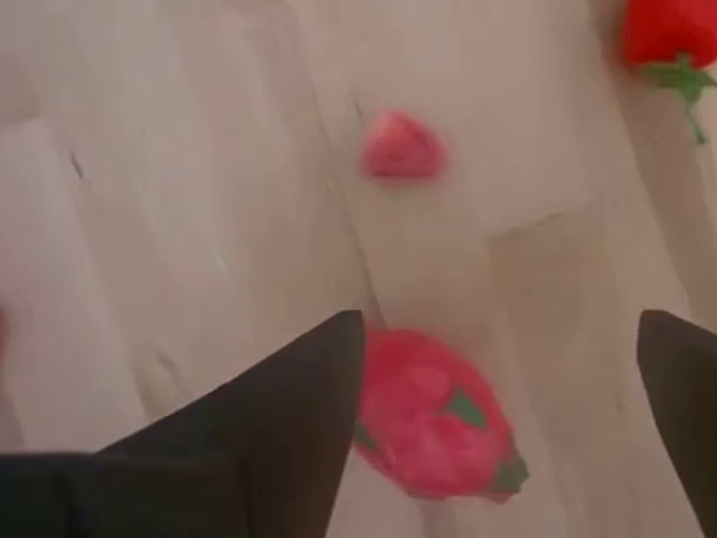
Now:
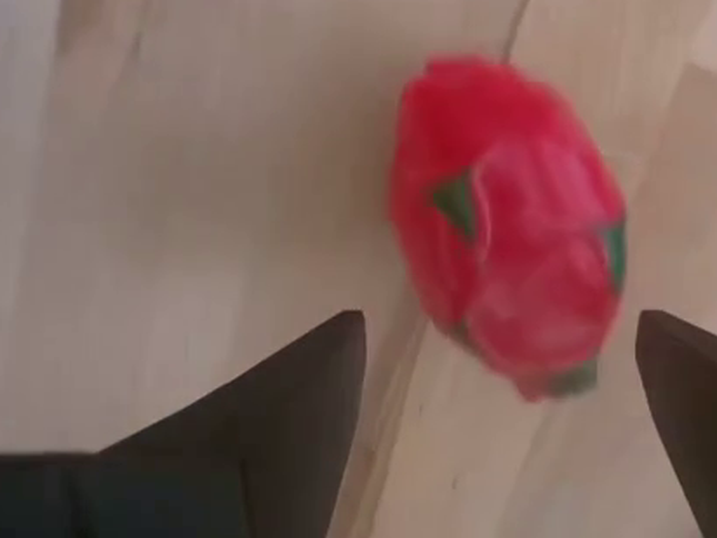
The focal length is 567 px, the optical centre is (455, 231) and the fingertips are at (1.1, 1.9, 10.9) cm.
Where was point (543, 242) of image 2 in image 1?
[415, 435]
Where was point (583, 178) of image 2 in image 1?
[437, 376]
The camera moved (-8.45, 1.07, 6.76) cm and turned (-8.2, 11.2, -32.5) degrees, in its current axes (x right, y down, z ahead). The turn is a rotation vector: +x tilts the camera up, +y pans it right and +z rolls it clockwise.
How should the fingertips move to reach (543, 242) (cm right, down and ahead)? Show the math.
Same point in image 1: (415, 435)
Lens distortion: small
Without the rotation = (415, 435) rotated by (8.2, -11.2, 32.5) degrees = (226, 275)
Shift in x = 226 - 543 = -317 px
Pixels from centre = 226 - 455 = -229 px
Depth = (focal length · move right - pixels from centre · move ahead) / shift = (567 · (-8.45) - (-229) · 6.76) / (-317) = (-4791.15 - (-1548.04)) / (-317) = -3243.11 / (-317) = 10.2 cm
Right of the camera = (x - centre x) · depth / focal length = (543 - 455) · 10.2 / 567 = 1.6 cm
Down from the camera = (y - centre y) · depth / focal length = (242 - 231) · 10.2 / 567 = 0.2 cm
Offset = (right, down, depth) - fingertips = (1.6, 0.2, 10.2) - (1.1, 1.9, 10.9) = (0.5, -1.7, -0.7) cm
If I closed now, would that point be between the fingertips? maybe
